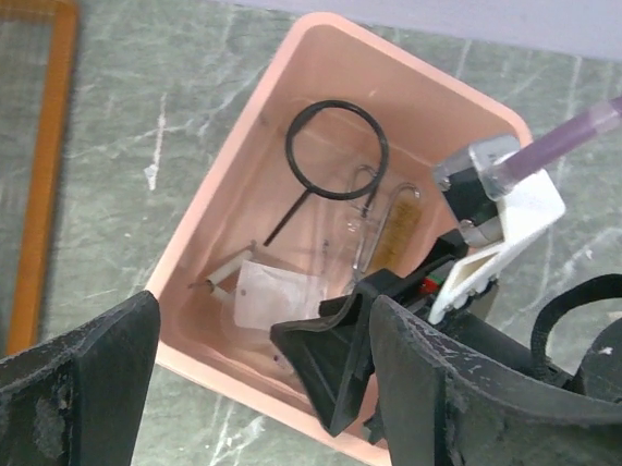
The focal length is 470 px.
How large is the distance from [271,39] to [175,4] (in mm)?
109

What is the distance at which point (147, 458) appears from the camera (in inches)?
15.75

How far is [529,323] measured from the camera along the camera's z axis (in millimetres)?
513

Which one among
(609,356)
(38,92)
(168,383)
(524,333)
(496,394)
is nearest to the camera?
(496,394)

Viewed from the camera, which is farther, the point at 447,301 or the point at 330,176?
the point at 330,176

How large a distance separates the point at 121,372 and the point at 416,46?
21.36 inches

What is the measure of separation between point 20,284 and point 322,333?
29.2cm

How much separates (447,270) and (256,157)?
24.3 centimetres

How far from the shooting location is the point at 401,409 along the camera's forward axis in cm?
10.8

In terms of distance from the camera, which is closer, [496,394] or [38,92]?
[496,394]

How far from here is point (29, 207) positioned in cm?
40.3

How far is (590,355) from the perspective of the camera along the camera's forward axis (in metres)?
0.136

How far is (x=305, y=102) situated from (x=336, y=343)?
0.275m

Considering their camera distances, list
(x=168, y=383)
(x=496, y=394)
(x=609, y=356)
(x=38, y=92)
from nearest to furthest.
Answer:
(x=496, y=394)
(x=609, y=356)
(x=168, y=383)
(x=38, y=92)

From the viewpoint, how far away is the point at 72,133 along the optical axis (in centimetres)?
44.8

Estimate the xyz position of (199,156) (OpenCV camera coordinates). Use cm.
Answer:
(-11.3, -7.7, 47.1)

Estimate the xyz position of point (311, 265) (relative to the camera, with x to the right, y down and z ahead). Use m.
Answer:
(-0.001, 0.032, 0.470)

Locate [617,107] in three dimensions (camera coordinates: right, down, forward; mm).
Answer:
(99, -41, 158)

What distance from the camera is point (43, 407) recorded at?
7.4cm

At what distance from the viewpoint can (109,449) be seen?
0.102 m

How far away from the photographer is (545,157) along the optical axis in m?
0.171

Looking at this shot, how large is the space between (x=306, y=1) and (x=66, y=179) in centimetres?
31.8

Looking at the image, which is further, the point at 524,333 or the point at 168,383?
the point at 524,333
